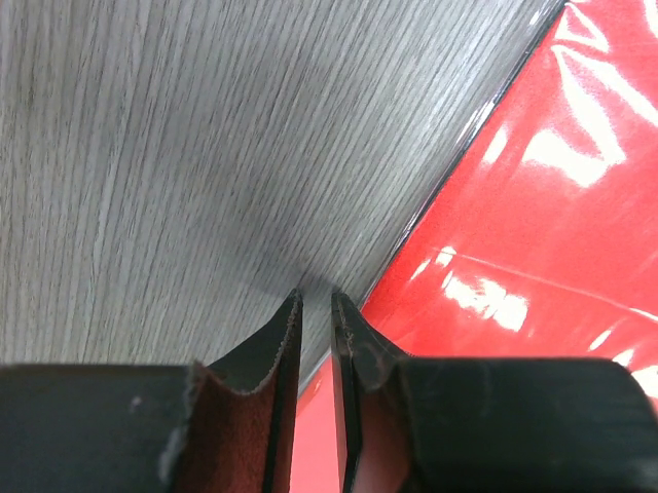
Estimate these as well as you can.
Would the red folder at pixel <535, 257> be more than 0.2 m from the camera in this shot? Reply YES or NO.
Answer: NO
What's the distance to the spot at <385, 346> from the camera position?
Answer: 0.094 m
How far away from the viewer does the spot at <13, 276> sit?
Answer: 0.153 m
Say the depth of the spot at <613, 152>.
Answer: 0.116 m
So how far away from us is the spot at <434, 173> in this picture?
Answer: 0.124 m
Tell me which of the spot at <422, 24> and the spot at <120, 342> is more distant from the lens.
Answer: the spot at <120, 342>
